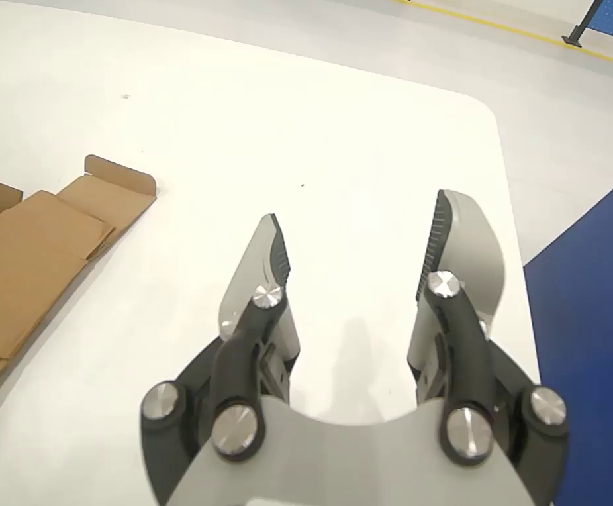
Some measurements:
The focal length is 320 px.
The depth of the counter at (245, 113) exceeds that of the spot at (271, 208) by 0.072 m.
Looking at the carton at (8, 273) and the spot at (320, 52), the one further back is the spot at (320, 52).
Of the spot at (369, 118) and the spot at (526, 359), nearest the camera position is the spot at (526, 359).
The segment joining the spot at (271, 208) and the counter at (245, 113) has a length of 0.153 m.
